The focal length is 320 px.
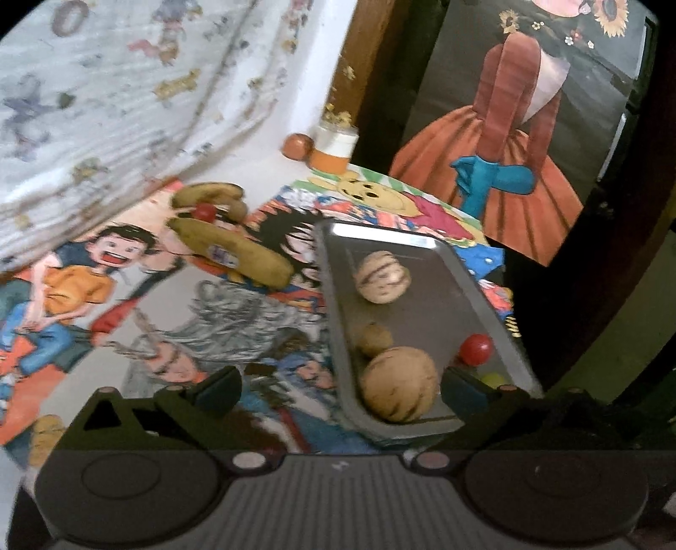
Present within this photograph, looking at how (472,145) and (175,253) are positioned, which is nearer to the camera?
(175,253)

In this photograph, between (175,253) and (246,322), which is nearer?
(246,322)

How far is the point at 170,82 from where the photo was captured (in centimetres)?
24.7

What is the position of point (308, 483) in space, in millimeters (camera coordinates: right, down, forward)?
(-6, 36, 52)

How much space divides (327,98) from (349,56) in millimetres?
115

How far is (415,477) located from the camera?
5.3 cm

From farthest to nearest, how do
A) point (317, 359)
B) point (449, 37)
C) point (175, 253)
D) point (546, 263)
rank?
point (546, 263) → point (449, 37) → point (175, 253) → point (317, 359)

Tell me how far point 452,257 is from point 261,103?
402 mm

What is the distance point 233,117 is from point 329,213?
21.3cm

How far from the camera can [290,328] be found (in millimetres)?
258

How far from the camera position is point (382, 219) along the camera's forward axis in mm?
471

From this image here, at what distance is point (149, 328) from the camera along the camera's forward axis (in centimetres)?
20.8

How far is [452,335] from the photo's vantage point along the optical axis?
0.309 metres

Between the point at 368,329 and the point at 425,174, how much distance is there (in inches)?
29.21

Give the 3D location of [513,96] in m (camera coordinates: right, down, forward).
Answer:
(0.477, -0.541, 0.639)

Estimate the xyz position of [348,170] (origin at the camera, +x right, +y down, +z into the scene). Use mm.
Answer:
(18, -271, 657)

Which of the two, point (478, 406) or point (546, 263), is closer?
point (478, 406)

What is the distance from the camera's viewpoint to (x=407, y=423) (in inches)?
8.03

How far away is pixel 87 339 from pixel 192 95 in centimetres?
29.4

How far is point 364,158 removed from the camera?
88.2 cm

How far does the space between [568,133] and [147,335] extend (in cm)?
103.1

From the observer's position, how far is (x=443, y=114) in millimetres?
737

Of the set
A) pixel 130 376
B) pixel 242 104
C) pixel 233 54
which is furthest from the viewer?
pixel 242 104
